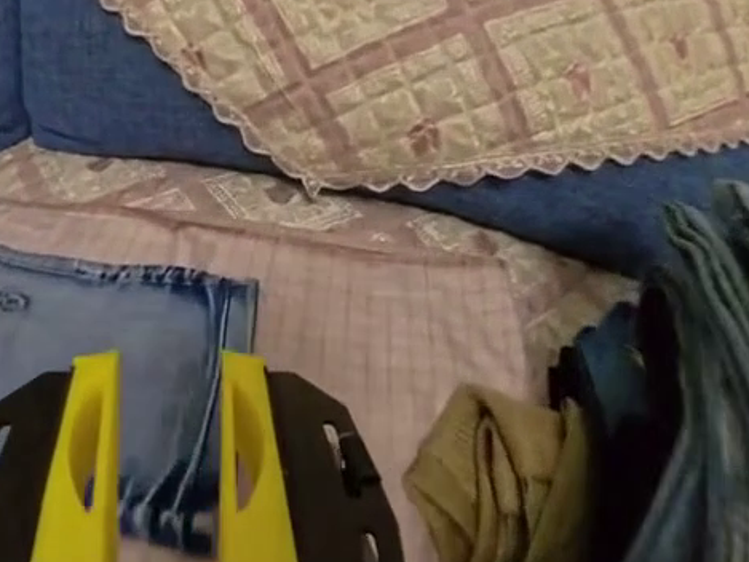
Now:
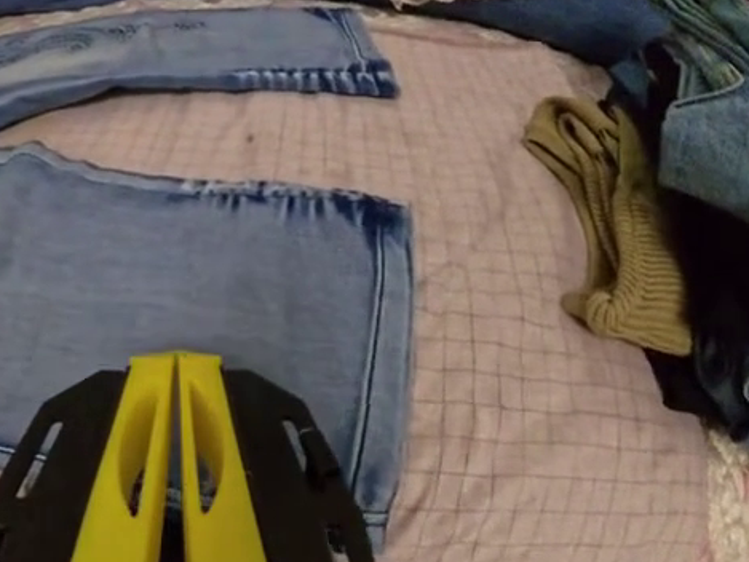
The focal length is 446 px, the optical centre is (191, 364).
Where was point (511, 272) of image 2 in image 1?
out of view
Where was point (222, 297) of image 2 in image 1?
out of view
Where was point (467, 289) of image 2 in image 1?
out of view
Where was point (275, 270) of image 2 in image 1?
out of view
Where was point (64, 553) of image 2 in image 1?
on the gripper
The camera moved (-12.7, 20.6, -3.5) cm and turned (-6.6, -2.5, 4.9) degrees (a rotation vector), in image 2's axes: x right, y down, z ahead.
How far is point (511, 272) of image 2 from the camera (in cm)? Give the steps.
Match in image 1: out of view, so can't triangulate
Depth ~ 22.3 cm
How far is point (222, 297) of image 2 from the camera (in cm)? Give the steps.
Match in image 1: out of view, so can't triangulate
Depth ~ 23.2 cm
